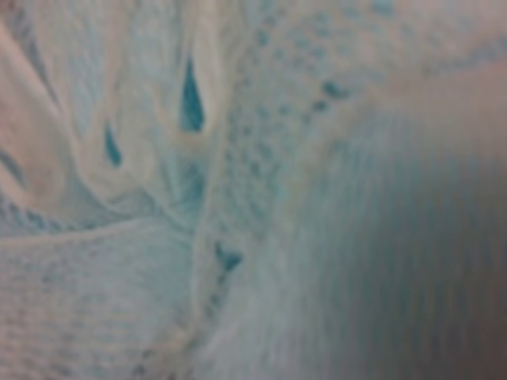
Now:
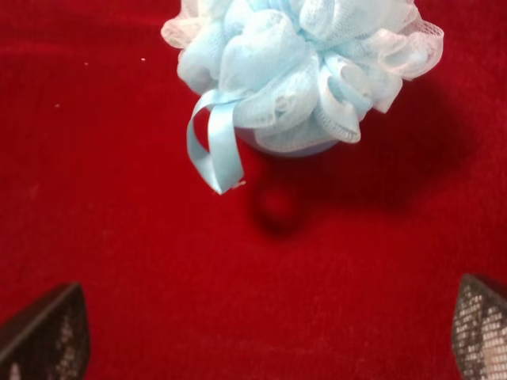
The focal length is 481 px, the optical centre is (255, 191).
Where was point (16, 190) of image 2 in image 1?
out of view
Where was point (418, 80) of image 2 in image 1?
out of view
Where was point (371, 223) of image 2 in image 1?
out of view
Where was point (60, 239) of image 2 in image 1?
out of view
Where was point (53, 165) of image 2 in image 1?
out of view
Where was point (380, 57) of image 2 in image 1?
out of view
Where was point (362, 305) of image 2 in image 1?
out of view
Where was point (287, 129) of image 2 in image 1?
out of view
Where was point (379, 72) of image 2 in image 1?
out of view
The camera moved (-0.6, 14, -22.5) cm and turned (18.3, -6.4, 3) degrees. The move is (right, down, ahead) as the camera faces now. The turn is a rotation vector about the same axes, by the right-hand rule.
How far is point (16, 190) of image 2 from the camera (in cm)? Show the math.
Same point in image 1: out of view, so can't triangulate
Depth ~ 35.0 cm
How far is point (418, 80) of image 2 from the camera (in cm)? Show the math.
Same point in image 1: out of view, so can't triangulate
Depth ~ 36.1 cm
